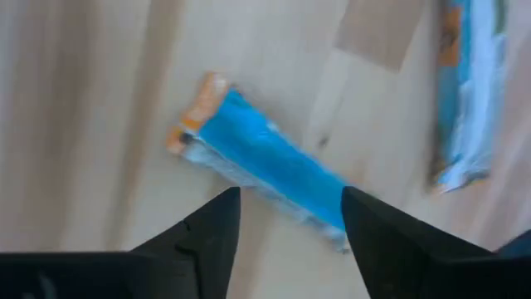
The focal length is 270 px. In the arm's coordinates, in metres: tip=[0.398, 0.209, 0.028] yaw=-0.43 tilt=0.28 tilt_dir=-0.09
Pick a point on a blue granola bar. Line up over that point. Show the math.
Blue granola bar: at (261, 162)
Going straight down, the gripper lands at: (276, 177)
Error right in the image ≈ -0.007 m
Error up in the image ≈ 0.008 m
Image right, in the arm's axes = (cos(yaw), sin(yaw)) = (cos(-0.43), sin(-0.43)) = (0.909, -0.417)
Image up, in the arm's axes = (-sin(yaw), cos(yaw)) = (0.417, 0.909)
Move = error right × image right + error up × image up = -0.007 × (0.909, -0.417) + 0.008 × (0.417, 0.909) = (-0.003, 0.010) m
New position = tip + move = (0.398, 0.209) + (-0.003, 0.010) = (0.395, 0.219) m
Distance to move = √((-0.003)² + 0.010²) = 0.010 m
Lined up before the move (within 0.02 m)? 0.010 < 0.02, so yes
